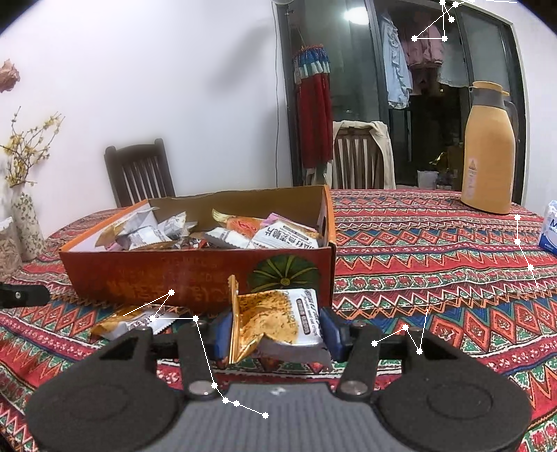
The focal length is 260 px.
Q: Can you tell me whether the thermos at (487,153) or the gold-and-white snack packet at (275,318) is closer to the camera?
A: the gold-and-white snack packet
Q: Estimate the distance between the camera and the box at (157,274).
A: about 21.9 cm
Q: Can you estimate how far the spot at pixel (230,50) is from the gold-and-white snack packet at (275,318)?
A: about 210.3 cm
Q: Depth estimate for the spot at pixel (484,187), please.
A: about 43.1 cm
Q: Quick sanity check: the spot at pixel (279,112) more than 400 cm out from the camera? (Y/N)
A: N
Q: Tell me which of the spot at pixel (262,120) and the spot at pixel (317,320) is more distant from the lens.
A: the spot at pixel (262,120)
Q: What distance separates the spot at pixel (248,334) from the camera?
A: about 12.5 cm
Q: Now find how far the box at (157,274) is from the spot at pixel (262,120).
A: about 181.2 cm
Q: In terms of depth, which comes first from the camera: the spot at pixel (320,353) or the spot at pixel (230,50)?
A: the spot at pixel (320,353)
